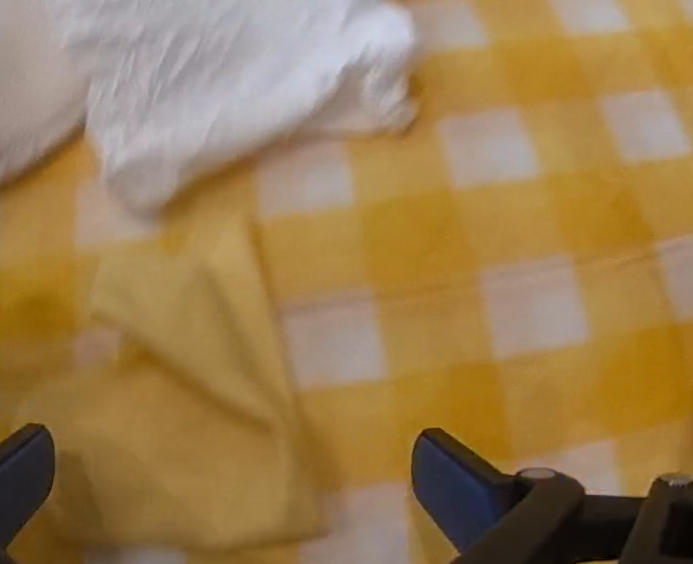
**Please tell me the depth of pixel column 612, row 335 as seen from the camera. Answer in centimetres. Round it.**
Its depth is about 18 centimetres.

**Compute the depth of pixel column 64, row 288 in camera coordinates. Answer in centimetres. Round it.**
Somewhere near 19 centimetres.

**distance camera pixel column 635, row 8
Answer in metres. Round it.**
0.22 metres.

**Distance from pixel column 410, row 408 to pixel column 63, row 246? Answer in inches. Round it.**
Around 5 inches, point to point.

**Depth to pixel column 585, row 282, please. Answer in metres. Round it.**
Roughly 0.18 metres.

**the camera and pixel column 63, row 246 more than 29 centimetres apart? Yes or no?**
No.

